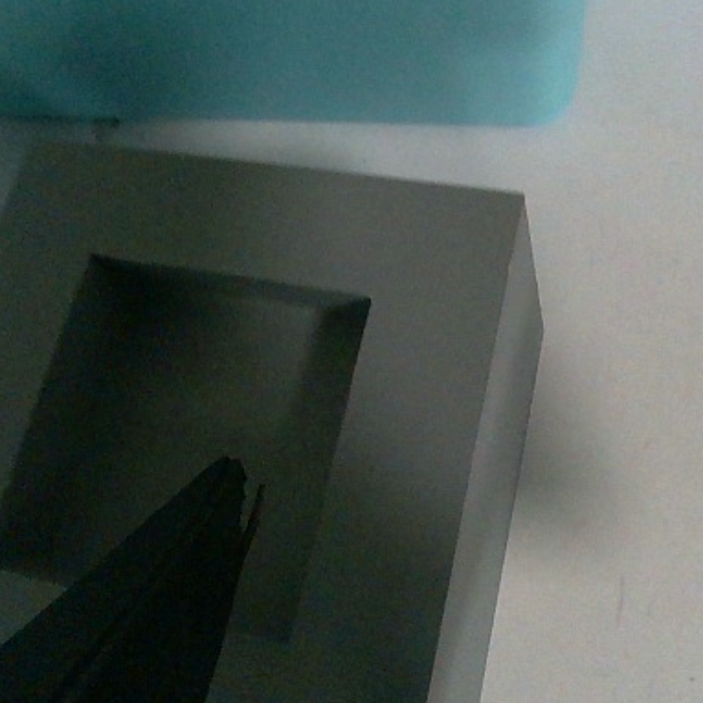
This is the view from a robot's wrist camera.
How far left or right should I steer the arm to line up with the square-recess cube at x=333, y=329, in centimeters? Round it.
3 centimeters to the left or so.
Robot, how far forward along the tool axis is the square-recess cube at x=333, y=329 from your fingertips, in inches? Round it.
Approximately 1 inch.
